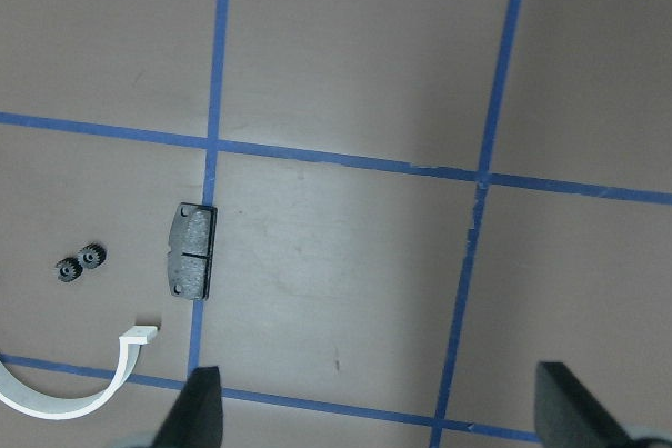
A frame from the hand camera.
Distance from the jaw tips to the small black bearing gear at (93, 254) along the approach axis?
12.1 inches
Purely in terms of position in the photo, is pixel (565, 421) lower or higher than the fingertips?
Lower
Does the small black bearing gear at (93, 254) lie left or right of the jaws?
Left
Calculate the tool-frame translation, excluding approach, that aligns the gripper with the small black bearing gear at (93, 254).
9.3 inches to the left, 1.4 inches down
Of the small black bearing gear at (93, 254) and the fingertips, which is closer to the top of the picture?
The small black bearing gear at (93, 254)
